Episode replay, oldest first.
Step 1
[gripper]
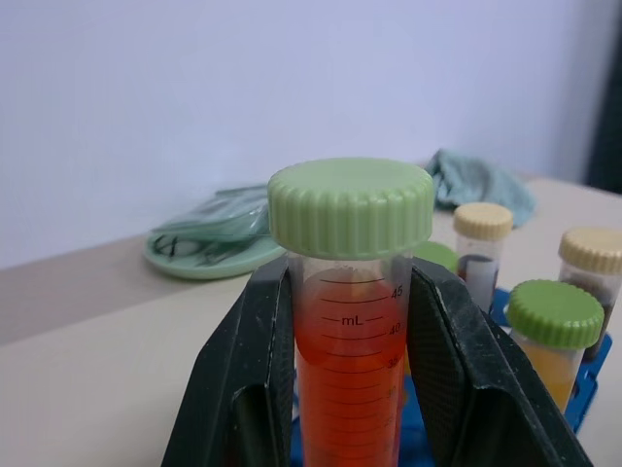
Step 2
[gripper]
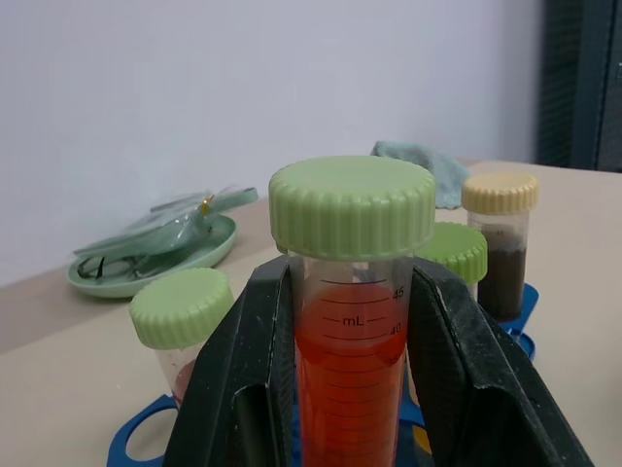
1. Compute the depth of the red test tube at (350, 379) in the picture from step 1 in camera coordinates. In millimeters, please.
Around 85 mm.
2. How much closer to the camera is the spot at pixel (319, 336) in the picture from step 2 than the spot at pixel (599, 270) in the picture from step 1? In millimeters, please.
113 mm.
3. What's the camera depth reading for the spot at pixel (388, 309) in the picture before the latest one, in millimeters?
Around 79 mm.
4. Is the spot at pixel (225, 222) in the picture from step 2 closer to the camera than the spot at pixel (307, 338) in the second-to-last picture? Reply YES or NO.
NO.
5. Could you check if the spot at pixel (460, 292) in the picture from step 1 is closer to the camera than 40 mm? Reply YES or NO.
NO.
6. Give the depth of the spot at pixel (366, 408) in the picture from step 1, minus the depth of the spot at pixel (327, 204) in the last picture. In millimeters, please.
23 mm.
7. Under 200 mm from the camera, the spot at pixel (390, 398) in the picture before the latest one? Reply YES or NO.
YES.
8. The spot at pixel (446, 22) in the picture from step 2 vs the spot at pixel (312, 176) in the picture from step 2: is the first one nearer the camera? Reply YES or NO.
NO.
